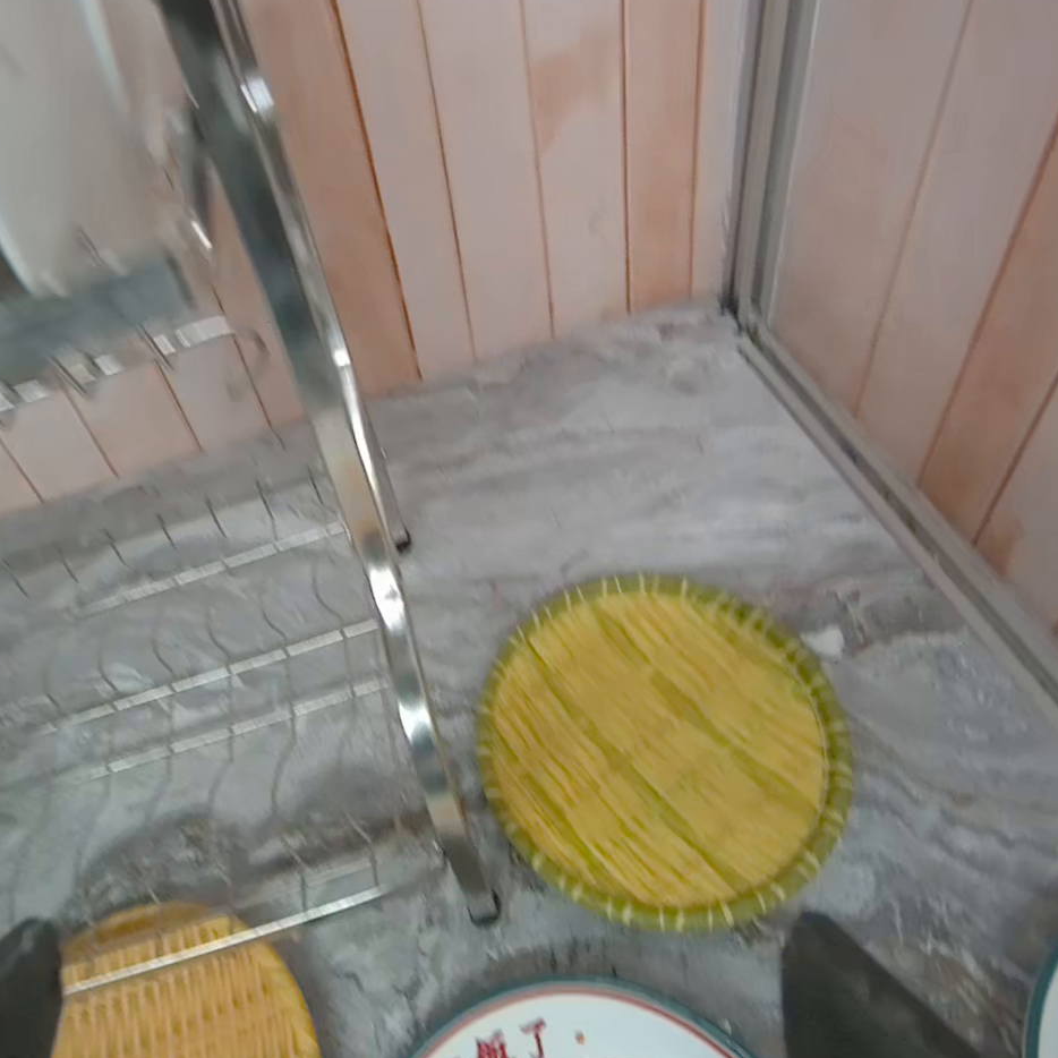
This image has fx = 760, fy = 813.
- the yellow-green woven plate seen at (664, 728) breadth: 174 mm
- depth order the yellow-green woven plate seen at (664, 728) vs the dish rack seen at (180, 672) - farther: the dish rack
